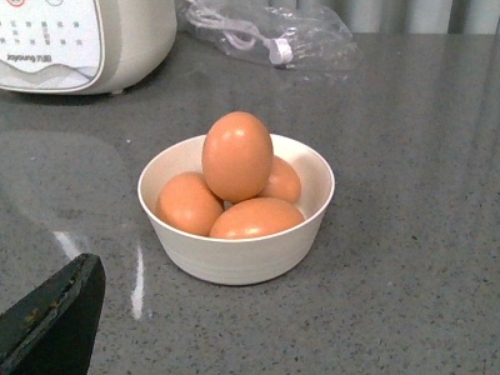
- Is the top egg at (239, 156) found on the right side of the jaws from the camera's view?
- nope
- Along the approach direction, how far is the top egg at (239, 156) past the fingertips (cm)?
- Roughly 16.5 centimetres ahead of the tips.
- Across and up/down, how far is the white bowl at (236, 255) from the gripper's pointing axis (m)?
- In the tool frame, pointing the fingers straight at the white bowl at (236, 255) calls for a shift of 0.018 metres to the left and 0.109 metres down.
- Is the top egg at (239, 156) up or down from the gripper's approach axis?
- For pointing at the top egg at (239, 156), the required vertical shift in gripper coordinates is down.
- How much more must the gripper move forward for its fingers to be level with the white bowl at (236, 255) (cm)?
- Roughly 12.7 centimetres ahead of the tips.
